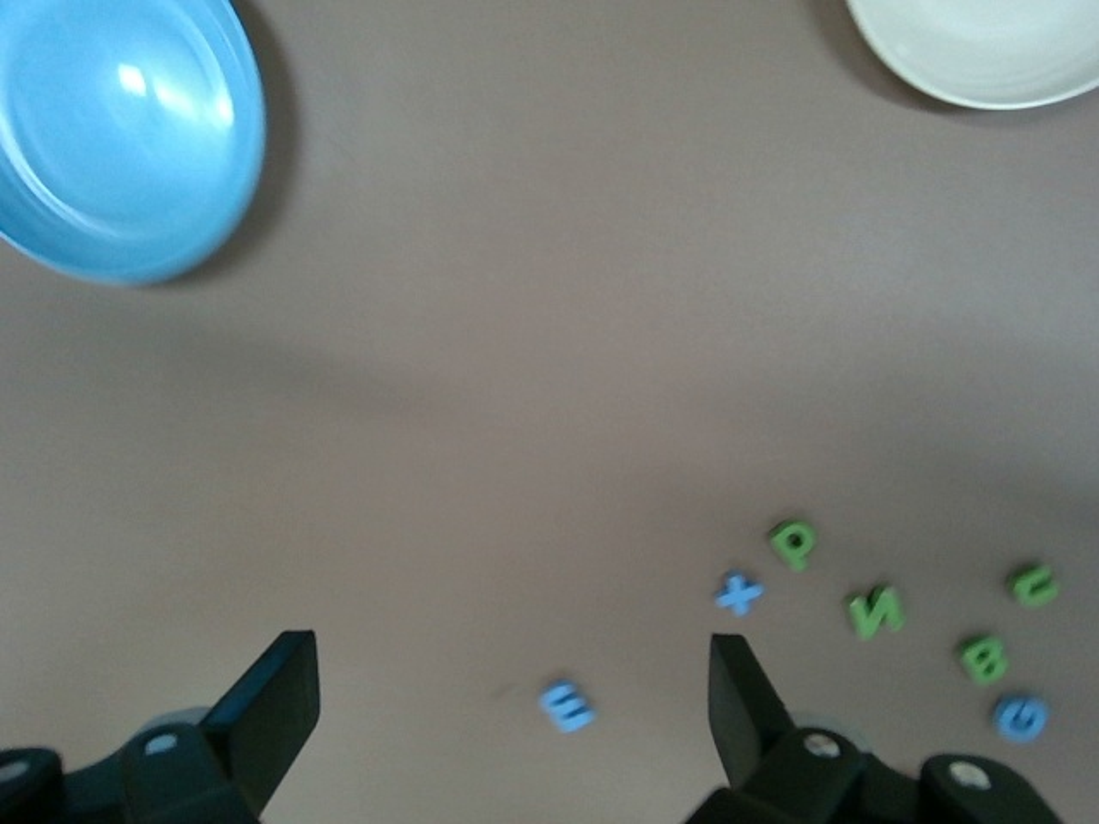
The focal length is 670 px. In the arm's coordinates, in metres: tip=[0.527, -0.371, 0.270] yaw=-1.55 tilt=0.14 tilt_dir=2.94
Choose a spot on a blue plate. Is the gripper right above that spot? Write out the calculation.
Blue plate: at (131, 98)
Where the gripper would land: (551, 421)
Gap right in the picture ≈ -0.241 m
Gap up in the picture ≈ 0.201 m
Picture right, in the arm's axes = (cos(yaw), sin(yaw)) = (cos(-1.55), sin(-1.55)) = (0.021, -1.000)
Picture up, in the arm's axes = (-sin(yaw), cos(yaw)) = (1.000, 0.021)
Move = gap right · picture right + gap up · picture up = -0.241 · (0.021, -1.000) + 0.201 · (1.000, 0.021) = (0.196, 0.245) m
Goal = tip + move = (0.527, -0.371) + (0.196, 0.245) = (0.723, -0.126) m
Distance to move = √(0.196² + 0.245²) = 0.314 m
Lined up (within 0.02 m)? 0.314 ≥ 0.02, so no
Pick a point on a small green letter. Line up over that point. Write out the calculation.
Small green letter: at (792, 539)
Where the gripper would land: (551, 421)
Gap right in the picture ≈ 0.160 m
Gap up in the picture ≈ -0.085 m
Picture right, in the arm's axes = (cos(yaw), sin(yaw)) = (cos(-1.55), sin(-1.55)) = (0.021, -1.000)
Picture up, in the arm's axes = (-sin(yaw), cos(yaw)) = (1.000, 0.021)
Move = gap right · picture right + gap up · picture up = 0.160 · (0.021, -1.000) + (-0.085) · (1.000, 0.021) = (-0.082, -0.162) m
Goal = tip + move = (0.527, -0.371) + (-0.082, -0.162) = (0.445, -0.533) m
Distance to move = √((-0.082)² + (-0.162)²) = 0.182 m
Lined up before the move (within 0.02 m)? 0.182 ≥ 0.02, so no
